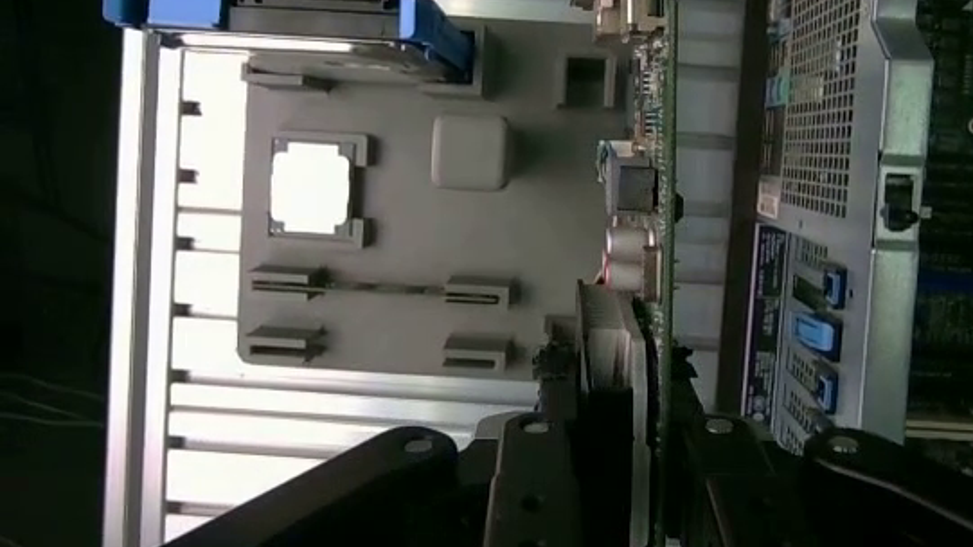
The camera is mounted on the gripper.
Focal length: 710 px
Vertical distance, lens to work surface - 16.3 in.
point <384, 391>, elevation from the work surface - 0.0 in.
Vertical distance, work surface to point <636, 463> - 11.5 in.
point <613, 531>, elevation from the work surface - 11.6 in.
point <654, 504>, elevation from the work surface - 11.5 in.
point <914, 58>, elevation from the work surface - 6.5 in.
